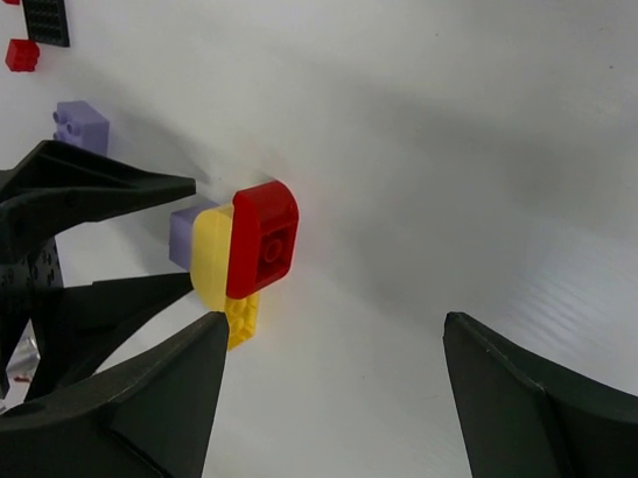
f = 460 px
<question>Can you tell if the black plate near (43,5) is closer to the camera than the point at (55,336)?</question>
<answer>No.</answer>
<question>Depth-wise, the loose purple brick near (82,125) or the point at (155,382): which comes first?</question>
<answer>The point at (155,382).</answer>
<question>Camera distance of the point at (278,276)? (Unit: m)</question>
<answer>~0.257 meters.</answer>
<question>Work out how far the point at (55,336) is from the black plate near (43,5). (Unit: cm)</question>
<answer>~23.4 centimeters.</answer>
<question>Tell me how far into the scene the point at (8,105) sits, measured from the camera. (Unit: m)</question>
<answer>~0.410 meters.</answer>
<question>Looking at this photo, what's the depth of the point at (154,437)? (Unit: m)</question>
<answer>~0.090 meters.</answer>
